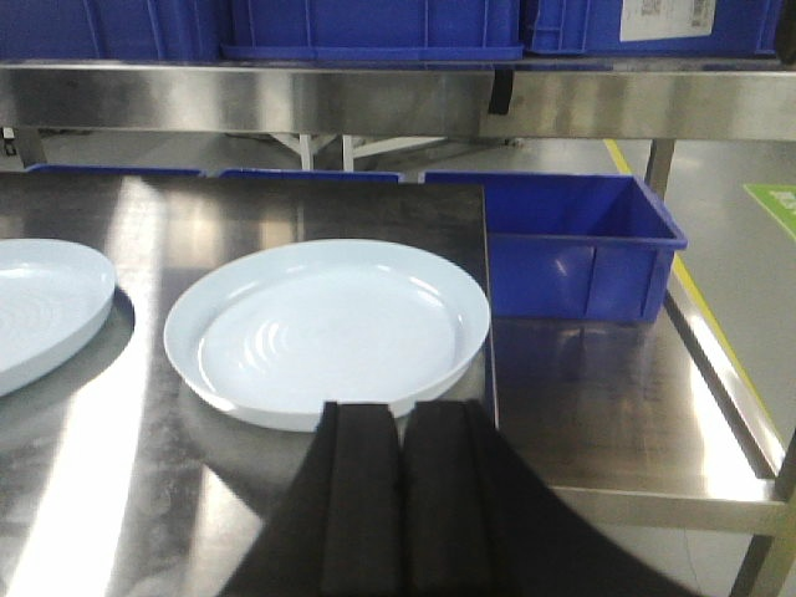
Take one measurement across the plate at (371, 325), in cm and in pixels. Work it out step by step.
Real size ≈ 17.5 cm
Endpoints: (168, 357), (487, 307)
Size in pixels = √((487 - 168)² + (357 - 307)²) = 323 px
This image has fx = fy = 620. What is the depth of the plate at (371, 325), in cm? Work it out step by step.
Depth = focal length × real size / size in pixels = 620 × 17.5 / 323 = 33.6 cm
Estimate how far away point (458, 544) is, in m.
0.081
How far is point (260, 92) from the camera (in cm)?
56.9
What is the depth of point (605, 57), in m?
0.689
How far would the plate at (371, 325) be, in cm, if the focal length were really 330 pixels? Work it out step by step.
Depth = focal length × real size / size in pixels = 330 × 17.5 / 323 = 17.9 cm
